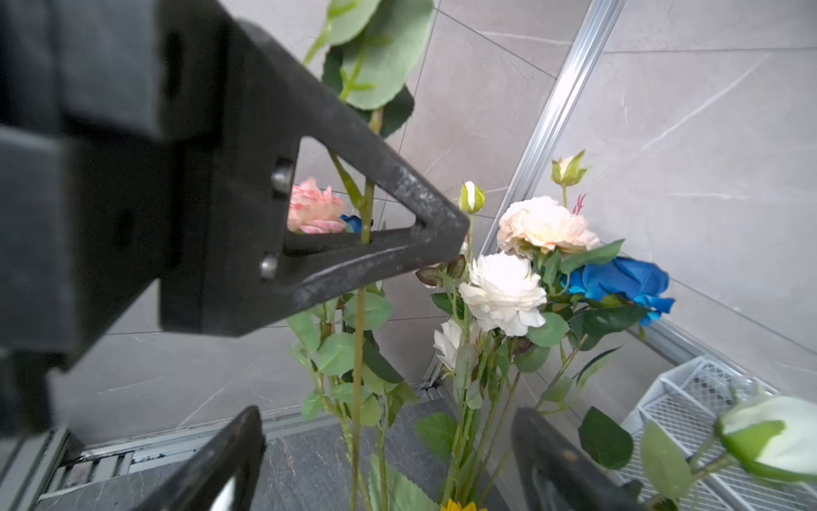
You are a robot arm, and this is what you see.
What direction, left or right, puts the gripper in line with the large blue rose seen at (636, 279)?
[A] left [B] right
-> B
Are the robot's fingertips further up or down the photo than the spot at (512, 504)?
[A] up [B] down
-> A
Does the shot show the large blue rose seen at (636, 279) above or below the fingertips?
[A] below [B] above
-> B
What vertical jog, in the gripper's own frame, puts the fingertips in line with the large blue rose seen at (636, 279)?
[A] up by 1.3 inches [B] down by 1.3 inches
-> B
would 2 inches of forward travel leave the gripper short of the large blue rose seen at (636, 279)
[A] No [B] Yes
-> B
